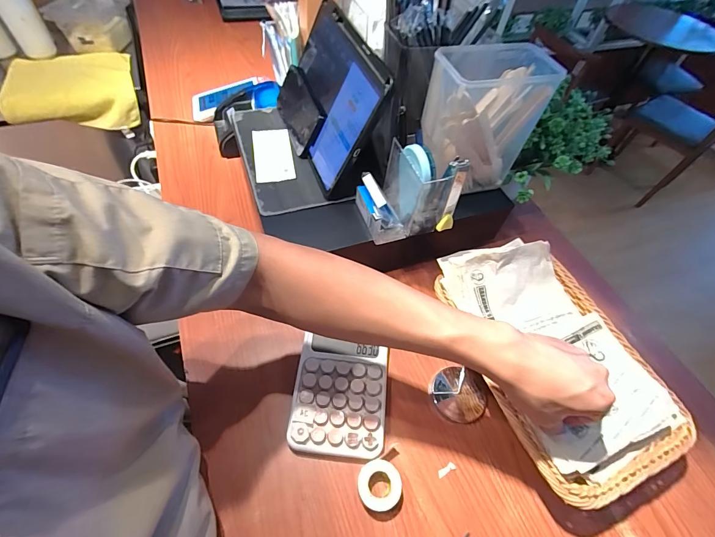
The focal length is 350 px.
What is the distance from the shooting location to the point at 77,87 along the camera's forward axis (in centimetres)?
90.3

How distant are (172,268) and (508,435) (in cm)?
41.7

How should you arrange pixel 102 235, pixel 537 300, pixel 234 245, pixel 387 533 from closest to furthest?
pixel 102 235, pixel 234 245, pixel 387 533, pixel 537 300

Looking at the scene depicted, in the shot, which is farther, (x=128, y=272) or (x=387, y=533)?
(x=387, y=533)

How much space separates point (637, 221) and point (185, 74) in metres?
2.40

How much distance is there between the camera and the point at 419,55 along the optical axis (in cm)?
41.2

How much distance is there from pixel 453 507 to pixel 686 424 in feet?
0.90

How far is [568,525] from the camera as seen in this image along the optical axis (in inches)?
14.79

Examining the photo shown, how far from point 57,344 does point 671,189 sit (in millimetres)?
2878

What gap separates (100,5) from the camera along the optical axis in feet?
3.25

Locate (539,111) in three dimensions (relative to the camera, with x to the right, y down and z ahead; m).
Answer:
(0.230, -0.198, 0.435)

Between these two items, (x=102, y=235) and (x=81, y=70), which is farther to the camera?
(x=81, y=70)

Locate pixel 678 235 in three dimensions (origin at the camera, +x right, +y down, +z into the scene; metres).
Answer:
(1.864, -0.194, 2.008)

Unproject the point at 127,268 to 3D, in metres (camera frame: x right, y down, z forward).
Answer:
(-0.133, 0.000, 0.199)

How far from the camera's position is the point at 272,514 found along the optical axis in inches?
14.21

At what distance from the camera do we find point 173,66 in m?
0.83

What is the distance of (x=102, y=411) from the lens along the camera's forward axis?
222 mm

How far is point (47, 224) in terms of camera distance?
0.579 feet

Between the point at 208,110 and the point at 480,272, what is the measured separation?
63.3cm

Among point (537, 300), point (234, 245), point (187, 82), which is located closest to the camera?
point (234, 245)

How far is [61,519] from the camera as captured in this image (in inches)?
7.60

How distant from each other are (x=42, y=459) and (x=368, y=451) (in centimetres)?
29.0
